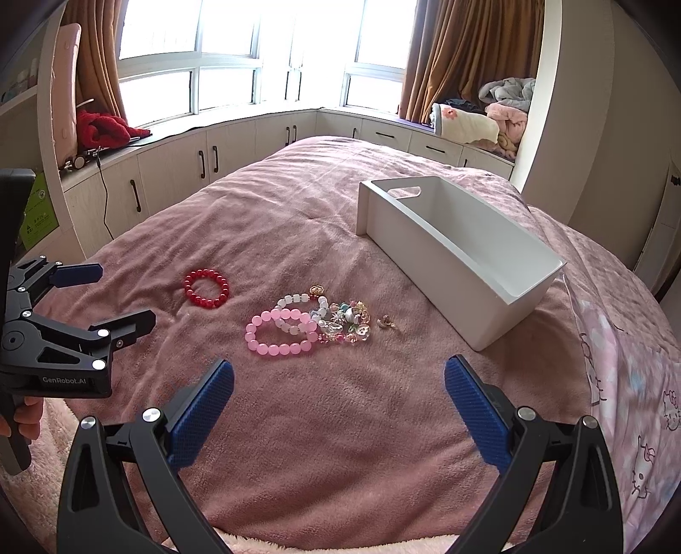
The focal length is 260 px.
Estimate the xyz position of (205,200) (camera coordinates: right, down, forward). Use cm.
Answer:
(-28.1, -17.3, 47.4)

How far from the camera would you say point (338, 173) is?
24.45 inches

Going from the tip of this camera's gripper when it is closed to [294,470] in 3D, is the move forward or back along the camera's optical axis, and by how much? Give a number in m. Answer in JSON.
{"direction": "forward", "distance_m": 0.049}

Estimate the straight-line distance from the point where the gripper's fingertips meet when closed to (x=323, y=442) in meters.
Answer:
0.129

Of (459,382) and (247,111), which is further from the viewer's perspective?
(247,111)

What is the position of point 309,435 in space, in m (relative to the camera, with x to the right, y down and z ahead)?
(-0.028, 0.135, 0.205)

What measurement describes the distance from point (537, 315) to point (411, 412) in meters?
0.247

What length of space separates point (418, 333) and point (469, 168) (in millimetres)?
738

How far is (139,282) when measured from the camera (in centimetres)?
29.8

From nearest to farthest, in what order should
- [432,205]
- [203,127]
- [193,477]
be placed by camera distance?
[193,477] < [432,205] < [203,127]

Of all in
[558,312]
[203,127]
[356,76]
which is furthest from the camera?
[356,76]

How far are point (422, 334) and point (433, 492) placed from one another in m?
0.189

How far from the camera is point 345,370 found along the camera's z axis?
25.7 cm

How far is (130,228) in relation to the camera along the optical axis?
0.711 metres

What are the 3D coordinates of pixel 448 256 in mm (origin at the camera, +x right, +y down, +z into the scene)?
(122, -30, 274)

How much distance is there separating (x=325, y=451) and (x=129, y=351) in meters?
0.249

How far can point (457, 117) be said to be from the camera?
1.291 metres

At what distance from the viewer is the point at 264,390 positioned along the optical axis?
23.1 cm

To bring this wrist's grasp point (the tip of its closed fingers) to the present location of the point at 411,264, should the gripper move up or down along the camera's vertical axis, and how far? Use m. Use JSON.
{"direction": "up", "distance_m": 0.063}

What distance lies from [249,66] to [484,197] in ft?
6.722

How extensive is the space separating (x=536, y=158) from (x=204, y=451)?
1.656 m

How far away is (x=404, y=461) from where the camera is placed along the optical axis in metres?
0.191

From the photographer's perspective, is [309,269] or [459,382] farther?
[309,269]

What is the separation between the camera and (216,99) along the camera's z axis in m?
1.422

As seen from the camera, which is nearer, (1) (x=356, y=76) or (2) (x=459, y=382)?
(2) (x=459, y=382)

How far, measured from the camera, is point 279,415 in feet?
0.703

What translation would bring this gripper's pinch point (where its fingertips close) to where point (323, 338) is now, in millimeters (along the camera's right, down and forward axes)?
(-20, 24, 158)
